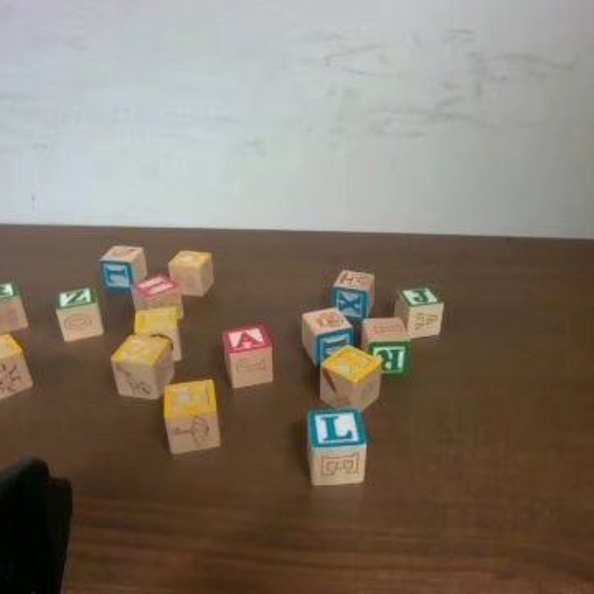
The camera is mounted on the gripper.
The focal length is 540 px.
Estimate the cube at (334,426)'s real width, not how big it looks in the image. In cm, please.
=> 3.1 cm
